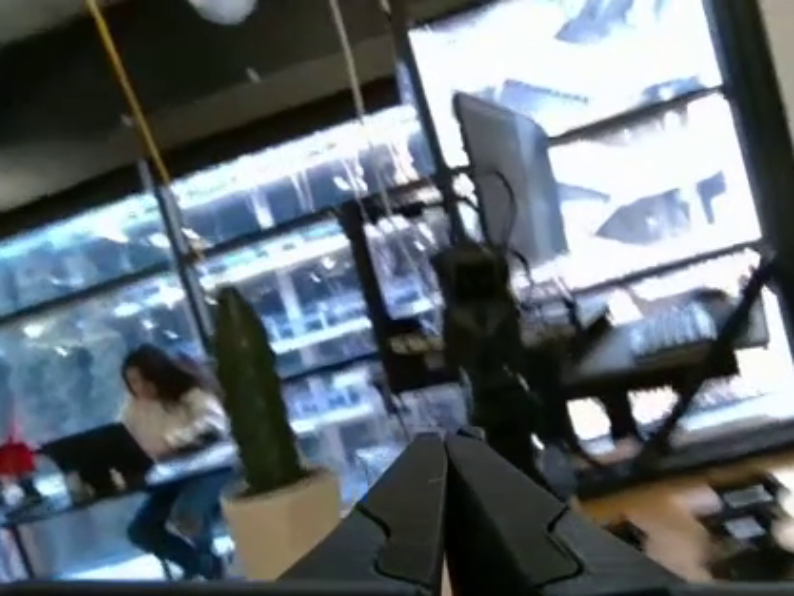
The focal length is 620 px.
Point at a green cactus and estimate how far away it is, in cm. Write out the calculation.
Location: (254, 400)
Opposite edges: (226, 395), (279, 381)
Size in the image = sqrt((279 - 226)**2 + (395 - 381)**2) = 55 px
Real size ~ 5.9 cm
Distance = focal length * real size / size in the image = 620 * 5.9 / 55 = 66.5 cm
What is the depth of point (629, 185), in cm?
317.8
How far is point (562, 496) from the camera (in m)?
0.741
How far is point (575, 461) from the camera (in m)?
0.824
